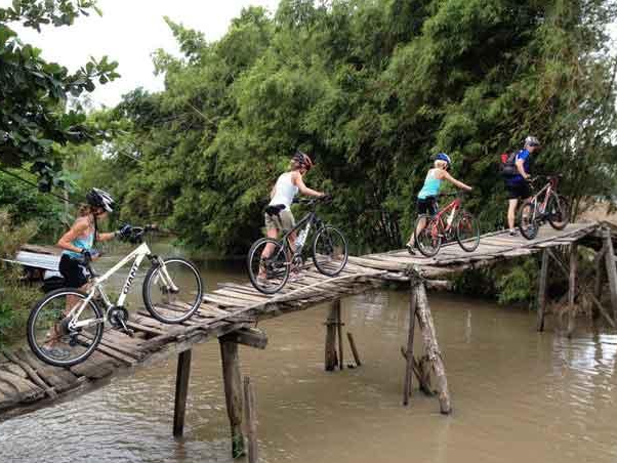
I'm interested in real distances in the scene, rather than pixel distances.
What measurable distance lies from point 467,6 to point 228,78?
41.2 ft

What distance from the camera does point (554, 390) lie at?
355 inches

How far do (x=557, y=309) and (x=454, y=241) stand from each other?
517 centimetres

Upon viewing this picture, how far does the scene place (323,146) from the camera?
18250mm

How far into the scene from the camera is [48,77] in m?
4.08

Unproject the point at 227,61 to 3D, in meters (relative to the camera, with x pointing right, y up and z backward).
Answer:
(-3.13, 6.51, -24.38)

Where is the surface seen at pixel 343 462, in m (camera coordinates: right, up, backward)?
(0.37, -2.40, -6.60)

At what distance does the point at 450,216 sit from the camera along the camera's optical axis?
980cm

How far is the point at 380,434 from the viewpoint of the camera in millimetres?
7350

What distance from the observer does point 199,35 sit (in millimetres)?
26639

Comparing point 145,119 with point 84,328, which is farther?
point 145,119

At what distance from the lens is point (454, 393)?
8.84 meters

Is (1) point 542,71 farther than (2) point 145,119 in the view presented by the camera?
No

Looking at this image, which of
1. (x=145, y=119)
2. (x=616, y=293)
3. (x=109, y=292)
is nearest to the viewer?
(x=616, y=293)

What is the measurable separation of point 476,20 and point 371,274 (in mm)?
7880

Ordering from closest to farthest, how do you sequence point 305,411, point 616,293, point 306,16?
point 305,411 → point 616,293 → point 306,16

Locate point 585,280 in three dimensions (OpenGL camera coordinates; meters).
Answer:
(6.36, -1.12, -14.51)

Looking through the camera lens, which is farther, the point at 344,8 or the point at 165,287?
the point at 344,8

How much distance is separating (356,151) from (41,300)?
39.7 ft

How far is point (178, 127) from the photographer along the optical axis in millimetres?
25713

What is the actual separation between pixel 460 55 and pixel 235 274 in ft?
39.2

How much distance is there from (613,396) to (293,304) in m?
4.84

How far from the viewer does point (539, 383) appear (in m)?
9.39
